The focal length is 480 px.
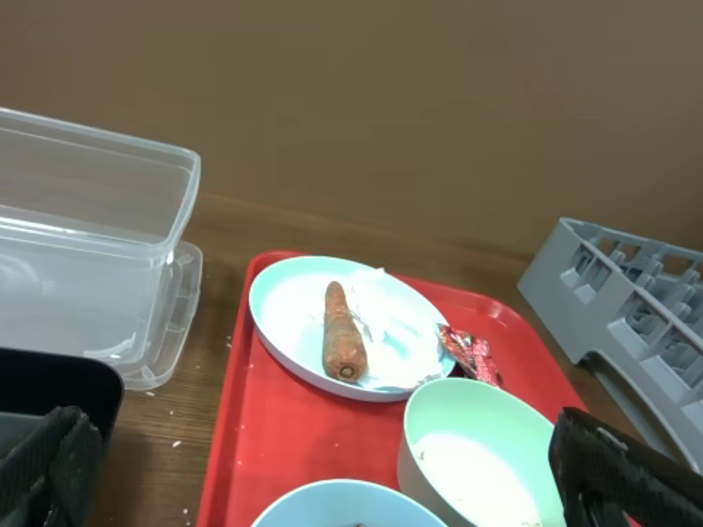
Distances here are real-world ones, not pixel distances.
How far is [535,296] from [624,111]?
0.271 metres

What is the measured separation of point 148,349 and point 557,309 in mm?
417

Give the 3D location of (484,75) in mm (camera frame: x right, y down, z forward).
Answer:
(155, -222, 568)

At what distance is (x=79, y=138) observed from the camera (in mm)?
376

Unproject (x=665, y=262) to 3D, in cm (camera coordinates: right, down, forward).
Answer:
(41.6, -0.1, 64.8)

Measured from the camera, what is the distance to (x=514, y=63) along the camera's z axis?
0.566m

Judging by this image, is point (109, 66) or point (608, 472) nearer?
point (608, 472)

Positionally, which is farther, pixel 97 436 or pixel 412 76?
pixel 412 76

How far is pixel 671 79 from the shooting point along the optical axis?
604mm

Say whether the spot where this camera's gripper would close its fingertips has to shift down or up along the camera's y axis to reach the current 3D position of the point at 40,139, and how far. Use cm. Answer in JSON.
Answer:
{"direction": "up", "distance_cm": 13.5}

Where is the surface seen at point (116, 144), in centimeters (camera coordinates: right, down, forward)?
(-19.5, -9.9, 38.2)

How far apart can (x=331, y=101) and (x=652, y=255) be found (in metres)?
0.455

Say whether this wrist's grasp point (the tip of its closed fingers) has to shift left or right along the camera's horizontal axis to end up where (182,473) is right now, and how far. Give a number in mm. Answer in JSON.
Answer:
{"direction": "left", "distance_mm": 89}

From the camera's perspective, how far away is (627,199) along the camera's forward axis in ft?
2.252

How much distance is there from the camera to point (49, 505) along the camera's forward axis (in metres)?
0.079

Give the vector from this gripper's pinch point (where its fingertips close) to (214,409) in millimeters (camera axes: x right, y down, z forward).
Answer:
(-83, 61, 210)

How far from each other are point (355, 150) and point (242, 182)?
0.481ft

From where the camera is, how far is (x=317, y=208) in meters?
0.624

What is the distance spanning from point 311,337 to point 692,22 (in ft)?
1.896

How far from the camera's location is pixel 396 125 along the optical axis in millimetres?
583

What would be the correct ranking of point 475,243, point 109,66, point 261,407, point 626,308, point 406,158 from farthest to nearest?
1. point 475,243
2. point 406,158
3. point 109,66
4. point 626,308
5. point 261,407

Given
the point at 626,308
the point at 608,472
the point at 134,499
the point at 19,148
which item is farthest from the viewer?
the point at 626,308

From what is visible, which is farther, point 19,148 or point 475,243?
point 475,243

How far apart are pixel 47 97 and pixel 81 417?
558mm

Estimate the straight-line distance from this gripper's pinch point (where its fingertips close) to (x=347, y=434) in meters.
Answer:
0.240

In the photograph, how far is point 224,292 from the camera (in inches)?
16.43

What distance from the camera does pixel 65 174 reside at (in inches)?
15.41
